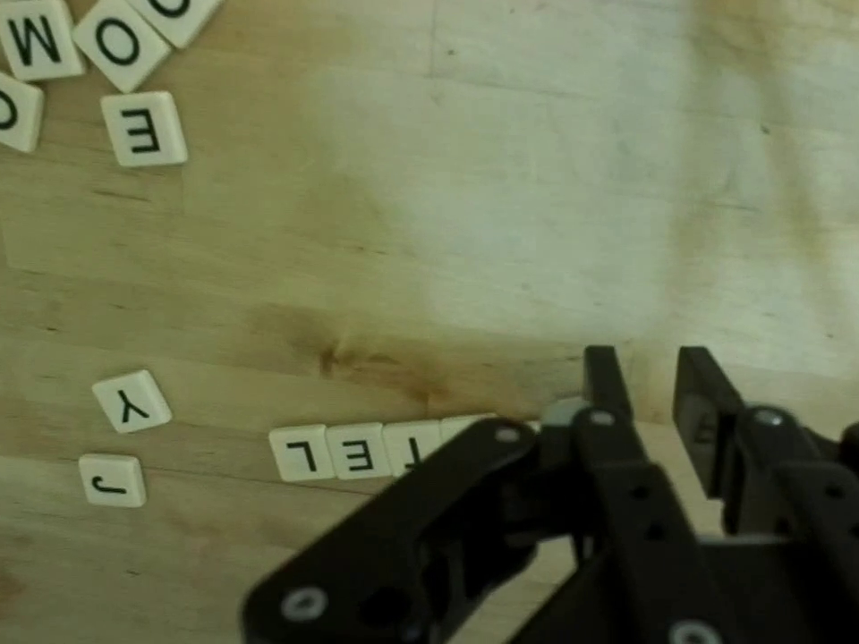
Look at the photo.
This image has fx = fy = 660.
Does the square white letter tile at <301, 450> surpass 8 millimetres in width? yes
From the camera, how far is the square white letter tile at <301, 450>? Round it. Roughly 22 centimetres from the viewpoint.
